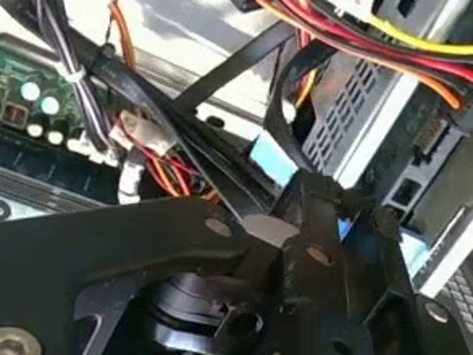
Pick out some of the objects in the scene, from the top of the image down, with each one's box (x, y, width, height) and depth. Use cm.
- black cable bundle: [174, 23, 121, 88], 25.3 cm
- black cable bundle: [74, 32, 200, 184], 24.8 cm

